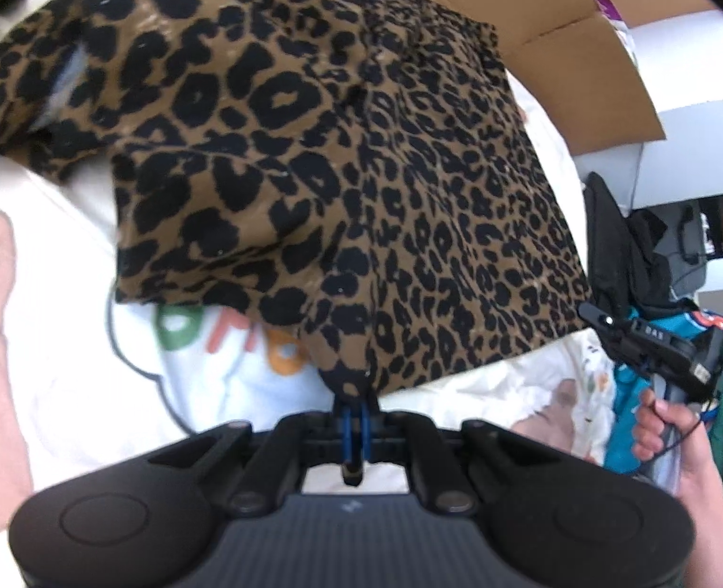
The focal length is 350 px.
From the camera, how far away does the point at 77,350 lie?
11.1 centimetres

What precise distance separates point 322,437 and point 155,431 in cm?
8.5

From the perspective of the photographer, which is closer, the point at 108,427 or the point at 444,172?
the point at 108,427

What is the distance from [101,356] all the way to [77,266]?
4.1 cm

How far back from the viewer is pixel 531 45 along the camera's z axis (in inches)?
15.42

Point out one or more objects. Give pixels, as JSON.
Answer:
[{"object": "leopard-print garment", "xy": [335, 170]}]

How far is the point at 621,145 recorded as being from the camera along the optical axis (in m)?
0.47

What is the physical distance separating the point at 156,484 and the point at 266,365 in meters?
0.10

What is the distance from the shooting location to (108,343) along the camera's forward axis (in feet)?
0.40

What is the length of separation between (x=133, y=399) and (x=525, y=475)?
0.15 metres

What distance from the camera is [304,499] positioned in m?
0.06

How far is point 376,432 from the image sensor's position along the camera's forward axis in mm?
104

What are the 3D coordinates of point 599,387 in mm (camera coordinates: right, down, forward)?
(412, 153, 485)

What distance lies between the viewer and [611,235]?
555 millimetres

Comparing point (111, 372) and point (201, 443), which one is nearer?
point (201, 443)

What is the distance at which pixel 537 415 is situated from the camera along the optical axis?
32.5cm

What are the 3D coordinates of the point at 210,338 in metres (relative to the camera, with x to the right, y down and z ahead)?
(-0.069, 0.020, 0.149)

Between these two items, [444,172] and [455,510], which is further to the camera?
[444,172]
